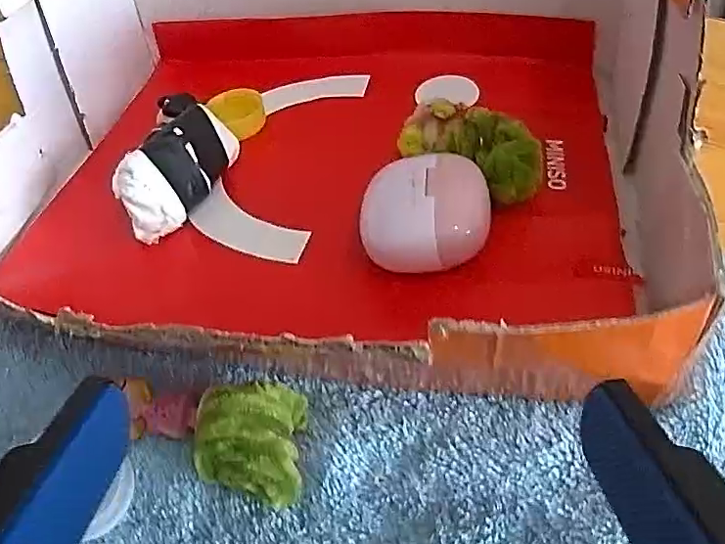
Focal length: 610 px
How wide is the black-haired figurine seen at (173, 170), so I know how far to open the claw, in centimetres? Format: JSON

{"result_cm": 3.5}

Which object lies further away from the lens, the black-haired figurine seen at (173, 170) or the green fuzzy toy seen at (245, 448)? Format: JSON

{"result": "black-haired figurine"}

